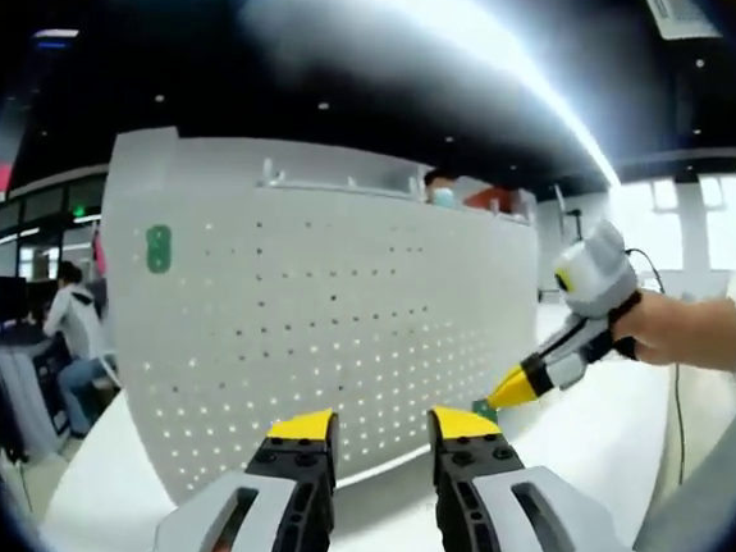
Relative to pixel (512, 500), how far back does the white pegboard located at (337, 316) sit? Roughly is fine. Approximately 25 cm.
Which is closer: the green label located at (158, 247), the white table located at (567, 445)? The green label.
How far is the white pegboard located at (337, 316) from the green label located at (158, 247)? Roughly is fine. Approximately 20 cm.
